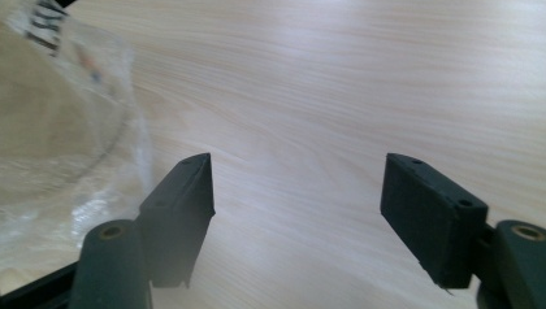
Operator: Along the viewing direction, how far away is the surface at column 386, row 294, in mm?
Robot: I'd say 153 millimetres.
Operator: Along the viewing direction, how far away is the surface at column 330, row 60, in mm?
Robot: I'd say 271 millimetres.
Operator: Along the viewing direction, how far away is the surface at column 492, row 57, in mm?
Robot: I'd say 235 millimetres.
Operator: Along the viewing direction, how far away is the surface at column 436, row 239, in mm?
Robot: I'd say 75 millimetres.
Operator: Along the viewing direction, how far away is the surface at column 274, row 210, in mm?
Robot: I'd say 193 millimetres.
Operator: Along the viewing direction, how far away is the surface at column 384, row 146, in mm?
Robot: I'd say 206 millimetres.
